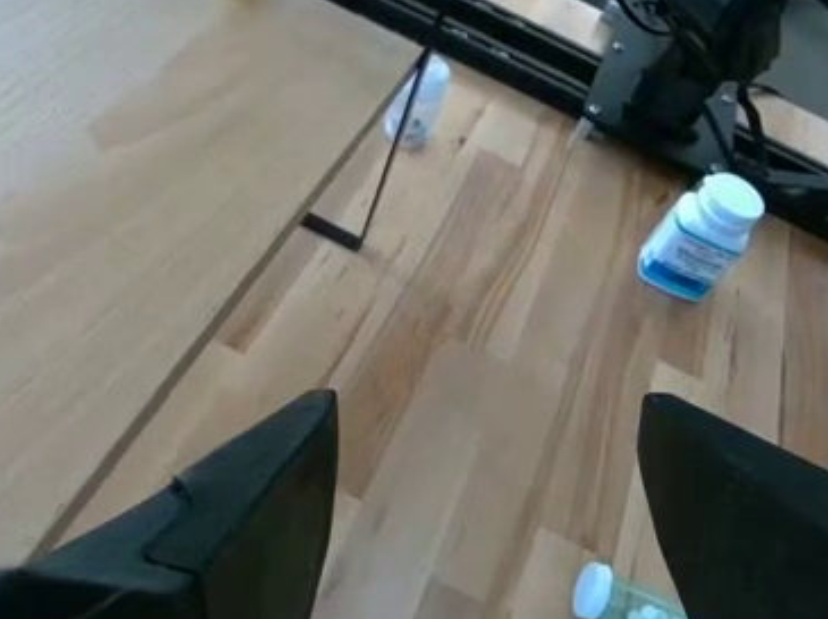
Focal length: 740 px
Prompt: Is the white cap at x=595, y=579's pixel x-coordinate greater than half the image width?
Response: yes

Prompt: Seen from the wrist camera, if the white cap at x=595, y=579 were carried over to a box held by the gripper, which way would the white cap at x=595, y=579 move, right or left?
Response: left

